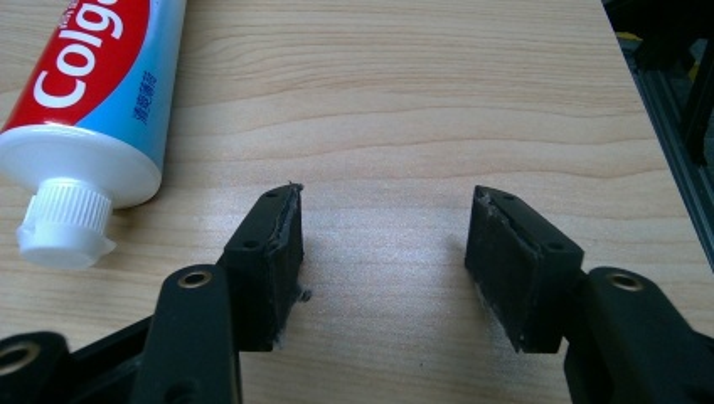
Operator: At what distance from the camera does the spot at (81, 303) appear?
a. 0.212m
b. 0.889m
c. 0.103m
d. 0.434m
Robot: c. 0.103m
Operator: Is the spot at (32, 78) at less than 0.2m from the camera?
a. No
b. Yes
Robot: b. Yes
Operator: In this picture, how far from the camera is the spot at (418, 238)?
a. 0.556m
b. 0.253m
c. 0.115m
Robot: c. 0.115m
Operator: The spot at (386, 350) — depth?
a. 0.698m
b. 0.190m
c. 0.099m
d. 0.364m
Robot: c. 0.099m
